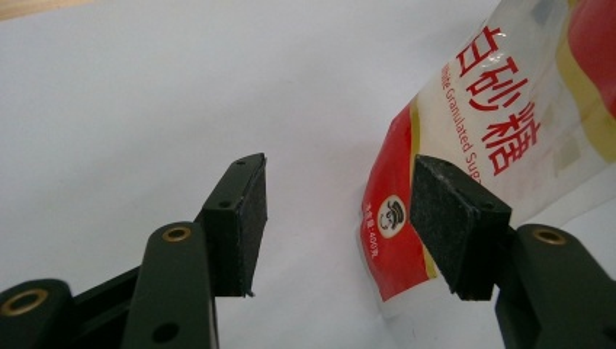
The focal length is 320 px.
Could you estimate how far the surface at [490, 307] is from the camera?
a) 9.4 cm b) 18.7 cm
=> b)
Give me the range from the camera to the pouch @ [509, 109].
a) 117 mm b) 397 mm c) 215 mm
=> a)
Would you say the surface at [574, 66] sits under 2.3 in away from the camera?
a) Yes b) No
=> b)
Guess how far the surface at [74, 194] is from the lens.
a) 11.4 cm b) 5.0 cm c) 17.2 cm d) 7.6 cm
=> c)
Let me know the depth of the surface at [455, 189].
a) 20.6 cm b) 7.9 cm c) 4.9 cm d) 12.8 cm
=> b)
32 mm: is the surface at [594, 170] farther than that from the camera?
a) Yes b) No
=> a)
